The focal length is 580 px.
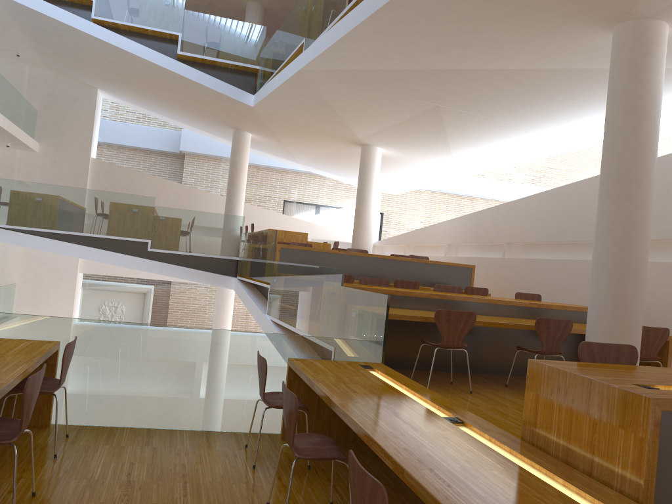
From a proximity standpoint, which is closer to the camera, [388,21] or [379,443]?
[379,443]

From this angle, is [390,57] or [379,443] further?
[390,57]

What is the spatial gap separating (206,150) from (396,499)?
42.6 ft

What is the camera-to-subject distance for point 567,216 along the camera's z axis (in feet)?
27.4

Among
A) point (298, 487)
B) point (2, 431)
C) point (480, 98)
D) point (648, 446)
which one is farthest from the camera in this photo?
point (480, 98)

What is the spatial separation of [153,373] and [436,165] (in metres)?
9.00

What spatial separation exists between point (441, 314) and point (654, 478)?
9.23 ft

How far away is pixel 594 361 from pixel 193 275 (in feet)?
27.6

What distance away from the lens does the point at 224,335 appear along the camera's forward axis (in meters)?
4.41

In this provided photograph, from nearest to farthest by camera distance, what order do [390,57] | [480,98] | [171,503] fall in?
[171,503], [390,57], [480,98]

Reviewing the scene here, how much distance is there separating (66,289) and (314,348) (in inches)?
446

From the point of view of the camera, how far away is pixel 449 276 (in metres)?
9.11

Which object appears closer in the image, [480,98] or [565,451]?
[565,451]

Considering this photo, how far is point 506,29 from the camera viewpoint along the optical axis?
17.8 ft

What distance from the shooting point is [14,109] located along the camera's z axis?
11925 millimetres

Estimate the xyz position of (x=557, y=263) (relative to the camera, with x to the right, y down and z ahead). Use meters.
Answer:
(3.21, 0.17, 8.45)

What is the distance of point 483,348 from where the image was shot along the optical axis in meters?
6.06

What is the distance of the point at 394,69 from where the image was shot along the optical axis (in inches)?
285

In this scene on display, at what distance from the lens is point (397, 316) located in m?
5.02

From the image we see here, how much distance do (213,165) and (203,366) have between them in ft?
37.8

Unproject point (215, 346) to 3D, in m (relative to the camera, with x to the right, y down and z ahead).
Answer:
(-0.91, 0.72, 4.40)

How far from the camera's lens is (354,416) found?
2.89 metres

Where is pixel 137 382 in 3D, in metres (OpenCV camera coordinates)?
(-1.46, 0.96, 4.29)
